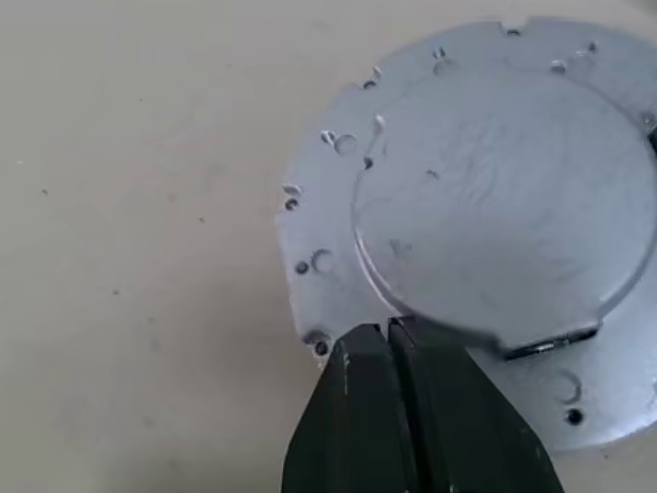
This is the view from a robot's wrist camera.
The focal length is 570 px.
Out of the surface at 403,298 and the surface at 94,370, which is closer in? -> the surface at 403,298
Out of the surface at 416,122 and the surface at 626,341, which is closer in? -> the surface at 626,341
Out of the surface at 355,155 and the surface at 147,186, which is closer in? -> the surface at 355,155
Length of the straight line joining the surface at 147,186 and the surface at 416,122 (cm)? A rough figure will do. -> 7 centimetres
